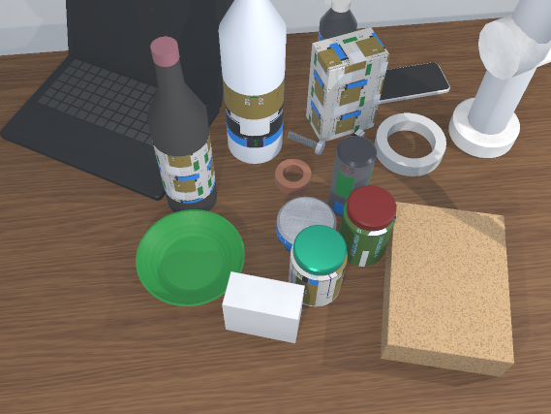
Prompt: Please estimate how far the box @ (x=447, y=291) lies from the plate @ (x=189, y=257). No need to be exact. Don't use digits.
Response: thirty-five centimetres

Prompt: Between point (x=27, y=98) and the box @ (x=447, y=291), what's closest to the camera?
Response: the box @ (x=447, y=291)

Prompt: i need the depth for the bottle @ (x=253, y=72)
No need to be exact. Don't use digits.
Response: seventy-eight centimetres

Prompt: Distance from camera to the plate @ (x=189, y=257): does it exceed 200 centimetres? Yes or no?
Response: no

